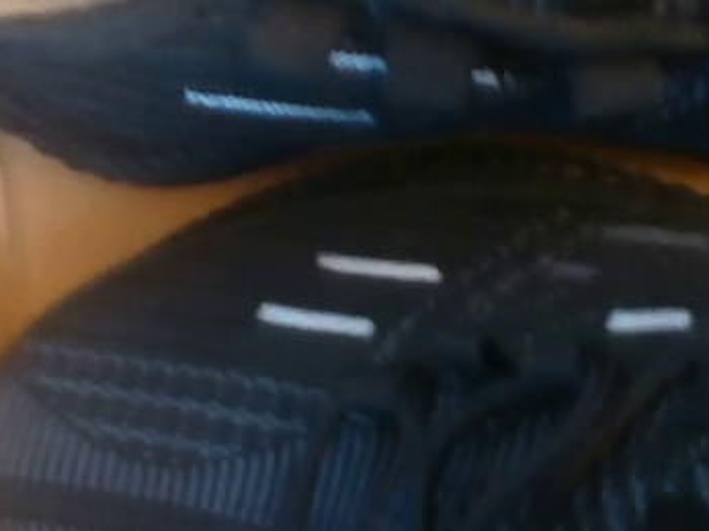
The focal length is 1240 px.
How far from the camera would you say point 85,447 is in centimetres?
23.4

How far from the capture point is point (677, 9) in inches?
6.63

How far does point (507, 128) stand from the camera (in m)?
0.200

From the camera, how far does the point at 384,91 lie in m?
0.194

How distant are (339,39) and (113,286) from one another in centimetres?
7.9

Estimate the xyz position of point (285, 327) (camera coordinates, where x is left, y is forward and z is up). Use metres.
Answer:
(0.012, 0.216, -0.011)

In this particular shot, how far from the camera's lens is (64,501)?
236mm

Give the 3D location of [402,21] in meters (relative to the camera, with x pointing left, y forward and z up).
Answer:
(-0.007, 0.185, 0.035)

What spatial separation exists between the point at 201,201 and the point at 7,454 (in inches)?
2.56

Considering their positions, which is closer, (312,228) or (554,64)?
(554,64)

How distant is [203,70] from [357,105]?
0.081 feet

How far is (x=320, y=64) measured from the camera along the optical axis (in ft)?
0.636

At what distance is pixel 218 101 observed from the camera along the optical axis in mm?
212

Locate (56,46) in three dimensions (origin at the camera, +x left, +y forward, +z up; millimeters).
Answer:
(47, 207, 34)

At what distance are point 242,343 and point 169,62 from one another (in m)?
0.049

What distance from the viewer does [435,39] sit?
184 millimetres

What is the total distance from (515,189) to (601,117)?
2.4 cm

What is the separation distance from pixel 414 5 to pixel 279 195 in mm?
70

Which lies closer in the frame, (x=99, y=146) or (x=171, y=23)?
(x=171, y=23)

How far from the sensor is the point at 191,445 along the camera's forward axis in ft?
0.730

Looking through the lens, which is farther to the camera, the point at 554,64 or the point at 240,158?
the point at 240,158
